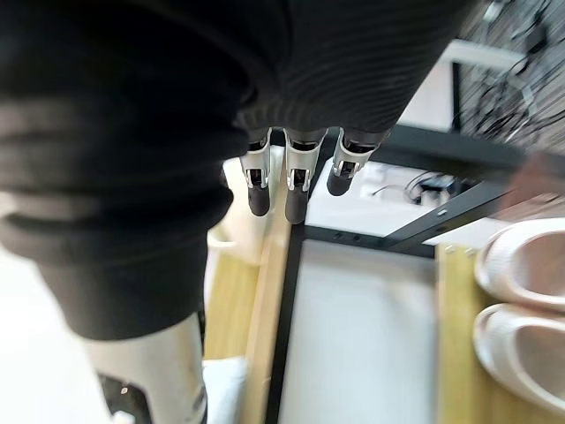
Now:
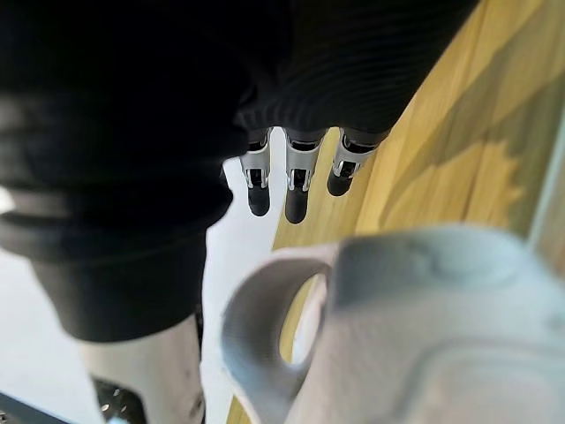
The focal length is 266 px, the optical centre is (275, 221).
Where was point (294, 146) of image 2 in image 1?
on the gripper
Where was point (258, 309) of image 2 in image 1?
hidden
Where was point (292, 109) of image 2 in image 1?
on the gripper
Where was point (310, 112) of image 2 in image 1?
on the gripper
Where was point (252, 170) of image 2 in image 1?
on the gripper
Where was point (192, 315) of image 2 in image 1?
on the gripper
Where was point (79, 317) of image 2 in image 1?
on the gripper
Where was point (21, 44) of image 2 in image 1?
on the gripper
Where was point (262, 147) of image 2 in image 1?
on the gripper
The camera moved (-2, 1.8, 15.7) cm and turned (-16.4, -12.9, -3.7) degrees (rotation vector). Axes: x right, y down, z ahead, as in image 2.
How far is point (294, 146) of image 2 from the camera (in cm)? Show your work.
Match in image 1: it moves with the camera, so can't triangulate
Depth ≈ 11.5 cm
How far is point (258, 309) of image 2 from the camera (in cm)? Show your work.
Match in image 1: hidden, so can't triangulate
Depth ≈ 11.9 cm
